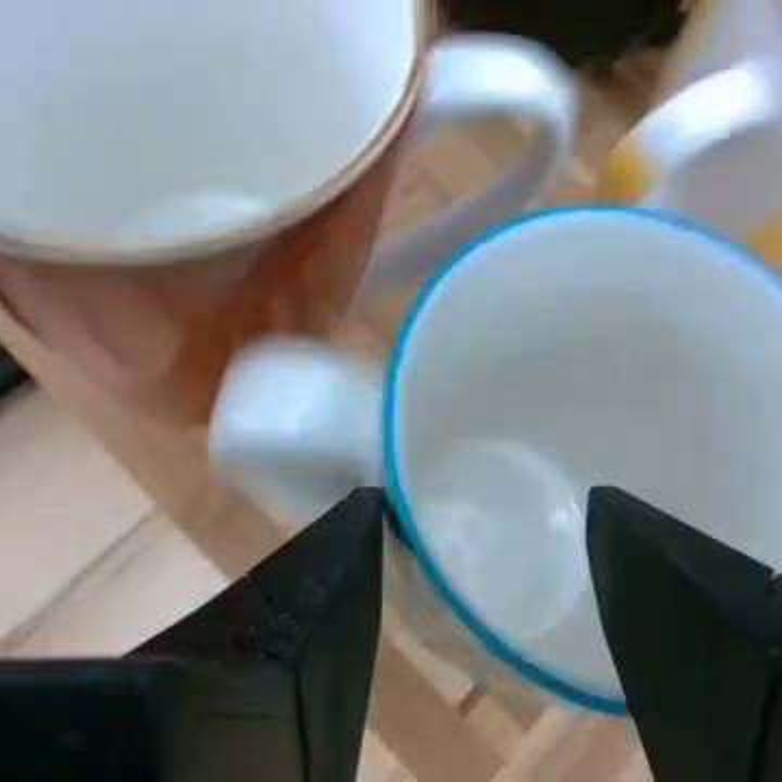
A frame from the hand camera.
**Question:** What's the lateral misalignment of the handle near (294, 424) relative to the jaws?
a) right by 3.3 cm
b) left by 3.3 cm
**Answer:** b

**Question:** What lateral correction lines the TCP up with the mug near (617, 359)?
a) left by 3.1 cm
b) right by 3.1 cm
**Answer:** b

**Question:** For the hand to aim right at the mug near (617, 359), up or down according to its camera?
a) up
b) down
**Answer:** a

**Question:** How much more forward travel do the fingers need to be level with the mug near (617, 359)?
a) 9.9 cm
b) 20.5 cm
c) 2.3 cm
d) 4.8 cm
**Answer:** d

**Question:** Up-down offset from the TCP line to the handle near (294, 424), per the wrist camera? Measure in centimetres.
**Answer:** up by 0.9 cm

